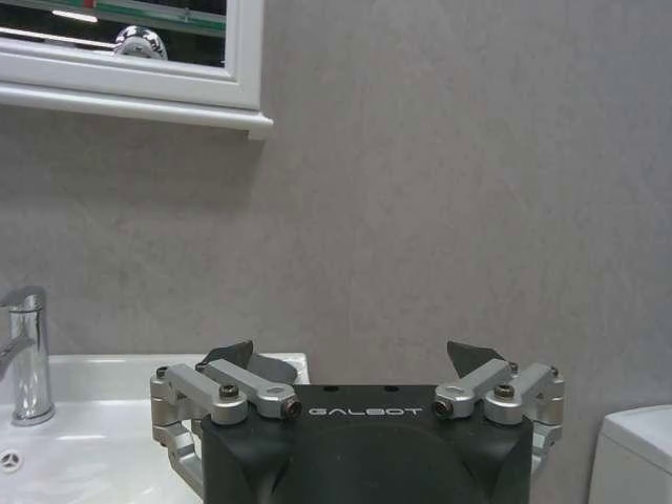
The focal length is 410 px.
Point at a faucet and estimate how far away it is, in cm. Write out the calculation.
Position in the image: (26, 351)
Edges: (19, 288), (29, 425)
Apparent span = √((29 − 19)² + (425 − 288)²) = 137 px
Actual span ≈ 18.7 cm
Distance = focal length × actual span ÷ apparent span = 410 × 18.7 ÷ 137 = 56.0 cm
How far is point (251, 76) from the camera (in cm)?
51.8
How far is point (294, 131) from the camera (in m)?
0.635
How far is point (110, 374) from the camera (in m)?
0.604
